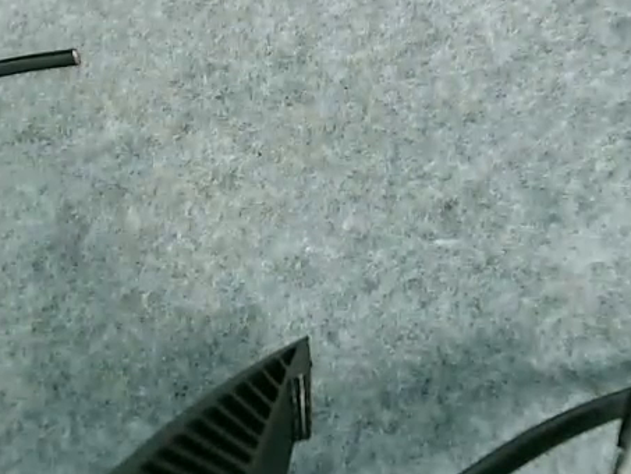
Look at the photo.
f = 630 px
Q: Of the spot at (92, 222) and the spot at (429, 448), which has the smaller depth?
A: The spot at (429, 448) is closest.
Q: which one is more distant the spot at (78, 155) or the spot at (339, 431)
A: It's the spot at (78, 155).
Q: What's the depth to the spot at (169, 388)?
A: 16.6 centimetres from the camera.
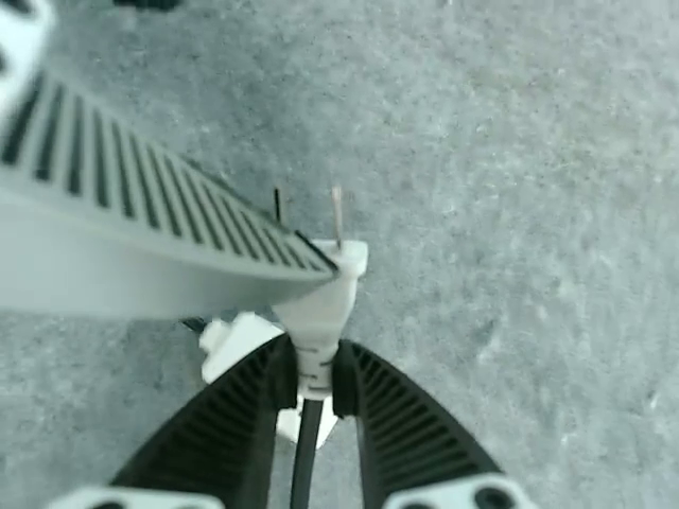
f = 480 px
Q: Of the white two-prong plug at (318, 296) and the spot at (206, 336), which has the smaller depth?
A: The white two-prong plug at (318, 296) is closest.
Q: which one is more distant the spot at (382, 421) or the spot at (449, 335)
A: It's the spot at (449, 335).
Q: What's the depth to the spot at (512, 380)?
A: 18.6 centimetres from the camera.
